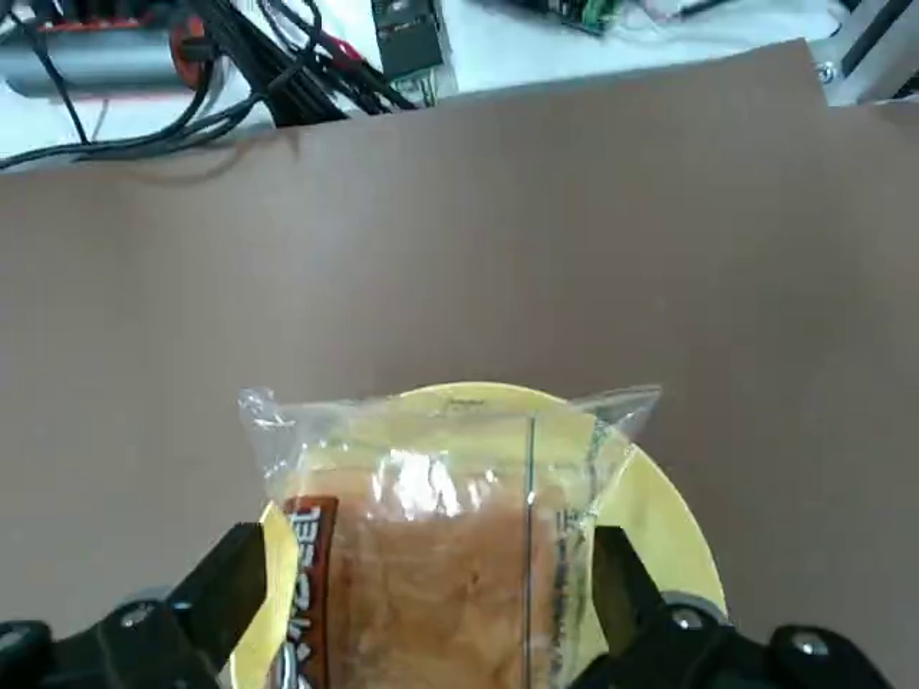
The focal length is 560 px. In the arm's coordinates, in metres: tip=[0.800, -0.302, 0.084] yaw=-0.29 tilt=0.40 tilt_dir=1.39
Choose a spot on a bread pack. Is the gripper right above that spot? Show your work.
Bread pack: at (430, 560)
Spot straight below the gripper: (432, 533)
Error right in the image: about 0.000 m
Error up in the image: about -0.006 m
Image right, in the arm's axes = (cos(yaw), sin(yaw)) = (cos(-0.29), sin(-0.29)) = (0.958, -0.286)
Image up, in the arm's axes = (-sin(yaw), cos(yaw)) = (0.286, 0.958)
Move = error right * image right + error up * image up = 0.000 * (0.958, -0.286) + (-0.006) * (0.286, 0.958) = (-0.002, -0.006) m
Goal = tip + move = (0.800, -0.302) + (-0.002, -0.006) = (0.798, -0.308) m
Distance to move = sqrt((-0.002)^2 + (-0.006)^2) = 0.006 m
Lined up (within 0.02 m)? 0.006 < 0.02, so yes
